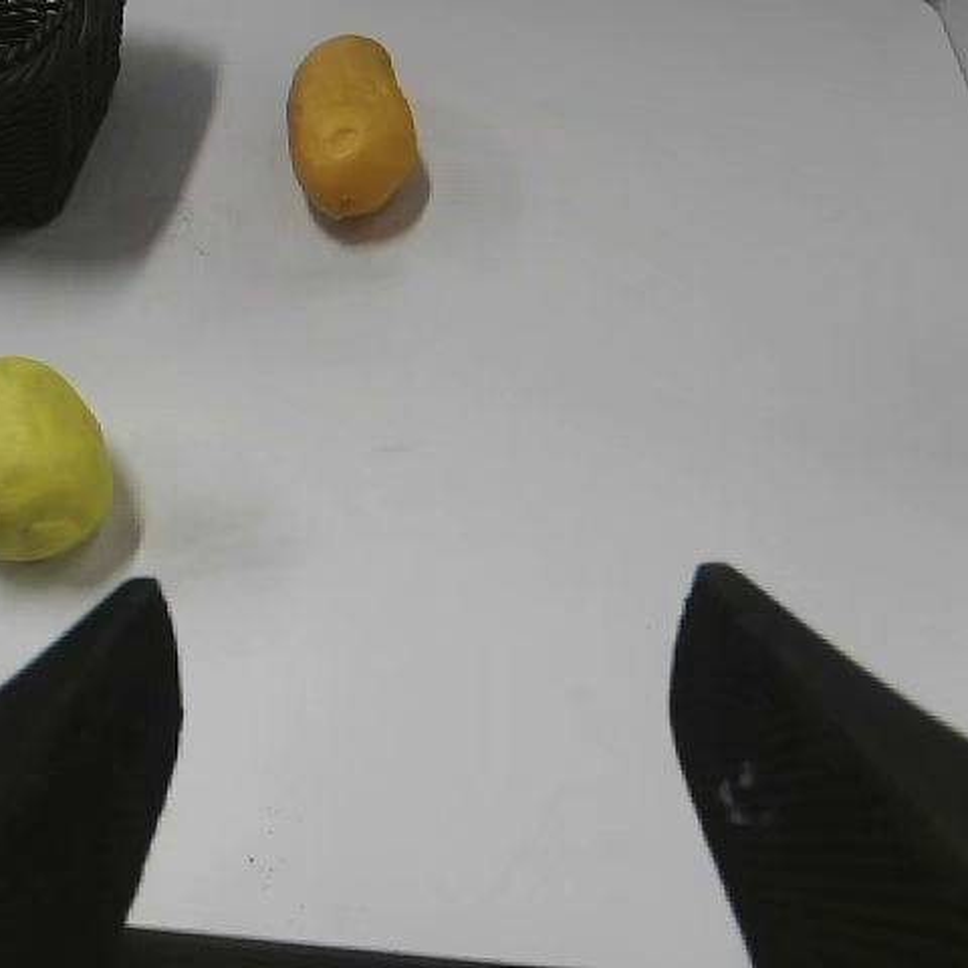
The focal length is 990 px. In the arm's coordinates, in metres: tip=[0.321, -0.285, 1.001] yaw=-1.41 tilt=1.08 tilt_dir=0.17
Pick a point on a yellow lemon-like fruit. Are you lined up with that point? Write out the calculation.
Yellow lemon-like fruit: pixel (19, 456)
Going straight down, the gripper lands: below the image
Offset right in the image ≈ -0.136 m
Offset up in the image ≈ 0.150 m
Image right, in the arm's axes = (cos(yaw), sin(yaw)) = (cos(-1.41), sin(-1.41)) = (0.160, -0.987)
Image up, in the arm's axes = (-sin(yaw), cos(yaw)) = (0.987, 0.160)
Move = offset right × image right + offset up × image up = -0.136 × (0.160, -0.987) + 0.150 × (0.987, 0.160) = (0.126, 0.158) m
Target = tip + move = (0.321, -0.285) + (0.126, 0.158) = (0.447, -0.127) m
Length of the move = √(0.126² + 0.158²) = 0.202 m
Lined up (within 0.02 m)? 0.202 ≥ 0.02, so no
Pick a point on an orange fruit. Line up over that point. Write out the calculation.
Orange fruit: pixel (351, 126)
Going straight down, the gripper lands: below the image
Offset right in the image ≈ -0.031 m
Offset up in the image ≈ 0.343 m
Image right, in the arm's axes = (cos(yaw), sin(yaw)) = (cos(-1.41), sin(-1.41)) = (0.160, -0.987)
Image up, in the arm's axes = (-sin(yaw), cos(yaw)) = (0.987, 0.160)
Move = offset right × image right + offset up × image up = -0.031 × (0.160, -0.987) + 0.343 × (0.987, 0.160) = (0.334, 0.085) m
Target = tip + move = (0.321, -0.285) + (0.334, 0.085) = (0.655, -0.200) m
Length of the move = √(0.334² + 0.085²) = 0.345 m
Lined up before moving (within 0.02 m)? 0.345 ≥ 0.02, so no
